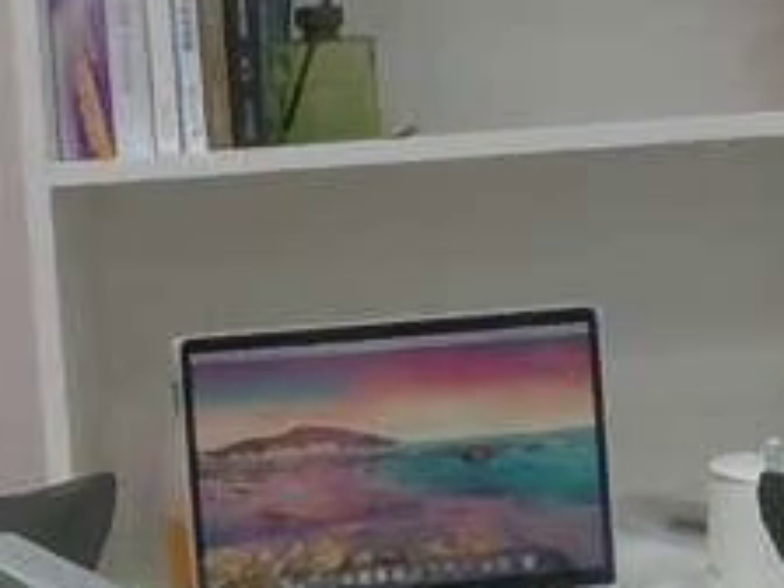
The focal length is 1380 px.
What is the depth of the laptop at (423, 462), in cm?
98.2
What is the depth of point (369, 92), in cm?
114.4
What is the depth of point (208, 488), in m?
0.963
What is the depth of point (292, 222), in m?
1.271
